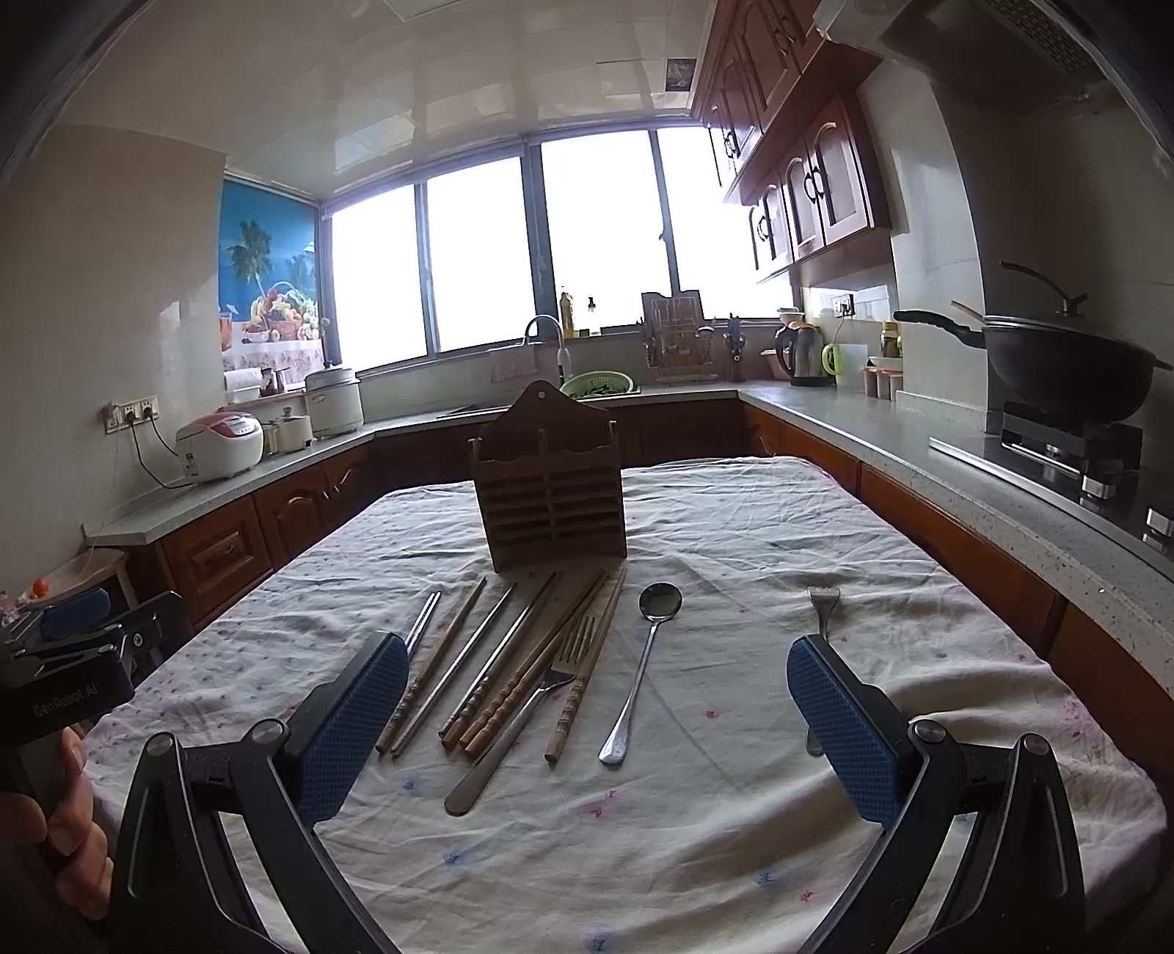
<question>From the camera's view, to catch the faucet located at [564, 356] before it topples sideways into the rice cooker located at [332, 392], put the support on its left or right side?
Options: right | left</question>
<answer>left</answer>
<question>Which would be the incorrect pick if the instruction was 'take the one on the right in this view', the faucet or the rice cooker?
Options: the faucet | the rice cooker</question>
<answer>the rice cooker</answer>
